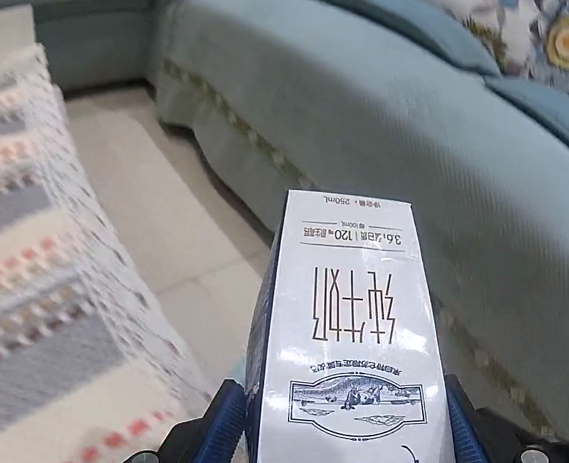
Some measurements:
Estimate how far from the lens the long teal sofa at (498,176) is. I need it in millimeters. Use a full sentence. Measured from the camera, the long teal sofa at (498,176) is 441 mm away.
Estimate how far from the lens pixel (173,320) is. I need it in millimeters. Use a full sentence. Measured from the camera, pixel (173,320) is 644 mm away.
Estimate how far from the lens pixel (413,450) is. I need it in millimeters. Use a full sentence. Measured from the camera, pixel (413,450) is 85 mm away.
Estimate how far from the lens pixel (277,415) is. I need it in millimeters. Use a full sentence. Measured from the camera, pixel (277,415) is 93 mm away.
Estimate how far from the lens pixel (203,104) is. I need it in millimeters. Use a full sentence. Measured from the camera, pixel (203,104) is 900 mm away.
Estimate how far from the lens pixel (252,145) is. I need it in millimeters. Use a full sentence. Measured from the camera, pixel (252,145) is 777 mm away.
